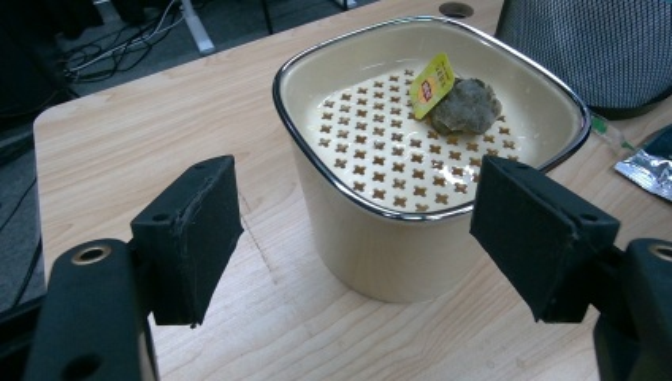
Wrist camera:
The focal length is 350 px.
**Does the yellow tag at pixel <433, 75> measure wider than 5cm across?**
no

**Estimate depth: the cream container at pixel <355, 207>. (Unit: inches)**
5.7

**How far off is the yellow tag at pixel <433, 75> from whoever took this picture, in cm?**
19.7

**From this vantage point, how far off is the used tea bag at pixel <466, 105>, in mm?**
183

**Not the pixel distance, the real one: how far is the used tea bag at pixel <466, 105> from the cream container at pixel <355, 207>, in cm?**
9.0

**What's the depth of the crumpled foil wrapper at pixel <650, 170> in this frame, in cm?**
29.8

